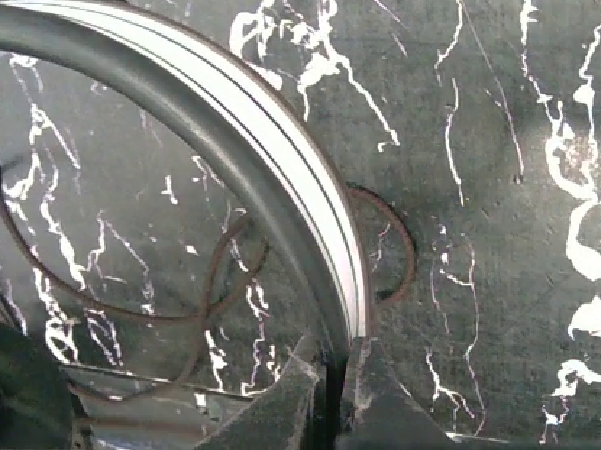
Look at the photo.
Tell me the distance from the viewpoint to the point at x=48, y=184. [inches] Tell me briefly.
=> The range from the camera to the point at x=48, y=184 is 15.5 inches.
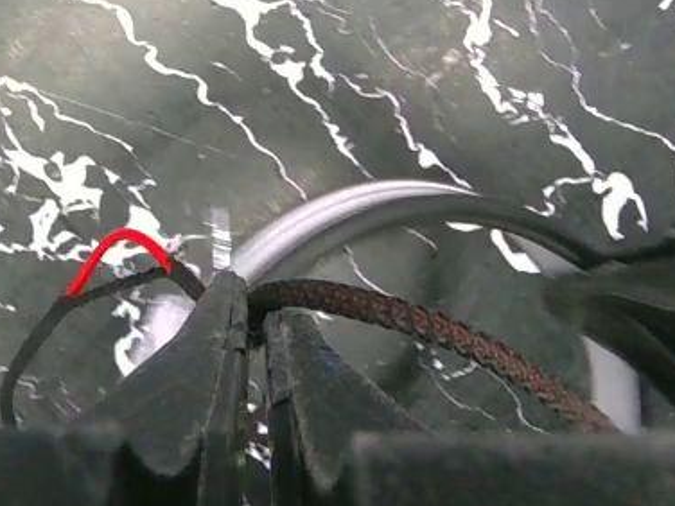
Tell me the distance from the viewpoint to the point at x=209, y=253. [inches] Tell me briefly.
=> The range from the camera to the point at x=209, y=253 is 12.6 inches.
